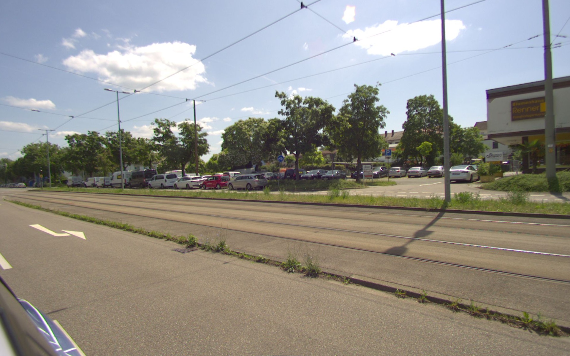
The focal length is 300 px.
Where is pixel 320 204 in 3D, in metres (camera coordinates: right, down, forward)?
(1.68, 1.13, 12.54)

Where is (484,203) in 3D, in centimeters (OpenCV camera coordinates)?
(646, 81, 936)

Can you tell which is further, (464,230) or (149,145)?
(149,145)

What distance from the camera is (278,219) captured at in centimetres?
952

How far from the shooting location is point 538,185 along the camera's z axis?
609 inches

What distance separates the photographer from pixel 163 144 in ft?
139

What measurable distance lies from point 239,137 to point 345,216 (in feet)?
180

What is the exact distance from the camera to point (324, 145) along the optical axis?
27118 mm

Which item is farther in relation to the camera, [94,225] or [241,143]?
[241,143]

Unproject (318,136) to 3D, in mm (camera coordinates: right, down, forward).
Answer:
(3468, -3595, 27047)

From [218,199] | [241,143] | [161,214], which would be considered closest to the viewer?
[161,214]

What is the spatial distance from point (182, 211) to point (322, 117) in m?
16.2

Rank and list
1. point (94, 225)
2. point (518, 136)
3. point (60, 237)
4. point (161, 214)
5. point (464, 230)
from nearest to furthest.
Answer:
point (464, 230) → point (60, 237) → point (94, 225) → point (161, 214) → point (518, 136)

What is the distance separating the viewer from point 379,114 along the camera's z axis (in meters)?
29.2

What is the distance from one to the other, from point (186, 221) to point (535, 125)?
24612 millimetres

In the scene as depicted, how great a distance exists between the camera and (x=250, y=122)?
65097 millimetres

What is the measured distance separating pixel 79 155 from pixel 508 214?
243 feet

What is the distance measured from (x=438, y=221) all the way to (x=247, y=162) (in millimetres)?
55320

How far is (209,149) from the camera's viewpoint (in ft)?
133

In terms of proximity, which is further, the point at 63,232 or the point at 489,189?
the point at 489,189

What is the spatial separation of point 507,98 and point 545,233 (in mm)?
20726

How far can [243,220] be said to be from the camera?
956 centimetres

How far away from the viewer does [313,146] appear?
27.9 meters
